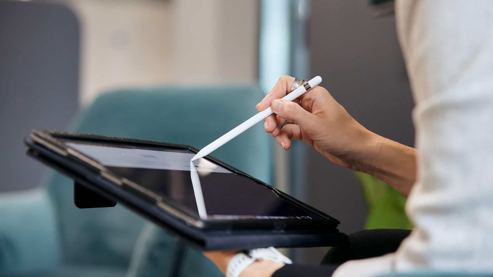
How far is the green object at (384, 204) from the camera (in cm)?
164.7
